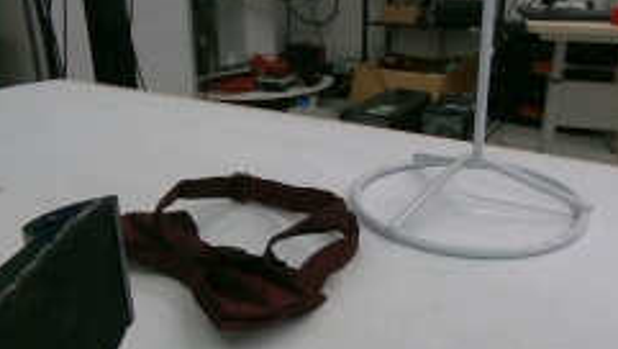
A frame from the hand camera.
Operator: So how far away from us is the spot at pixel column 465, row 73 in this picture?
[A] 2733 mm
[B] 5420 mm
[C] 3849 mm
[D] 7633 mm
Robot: [A] 2733 mm
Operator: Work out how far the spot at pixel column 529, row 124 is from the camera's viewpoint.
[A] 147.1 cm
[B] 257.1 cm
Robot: [B] 257.1 cm
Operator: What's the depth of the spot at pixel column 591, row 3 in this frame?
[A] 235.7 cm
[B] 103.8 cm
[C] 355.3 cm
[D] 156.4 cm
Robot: [D] 156.4 cm
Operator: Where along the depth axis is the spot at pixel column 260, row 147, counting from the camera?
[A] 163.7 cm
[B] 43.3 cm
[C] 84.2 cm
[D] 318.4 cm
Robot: [B] 43.3 cm
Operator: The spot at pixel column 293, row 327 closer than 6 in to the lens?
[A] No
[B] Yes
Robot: [A] No
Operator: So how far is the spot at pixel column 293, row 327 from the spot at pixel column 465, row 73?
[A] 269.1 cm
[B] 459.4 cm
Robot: [A] 269.1 cm
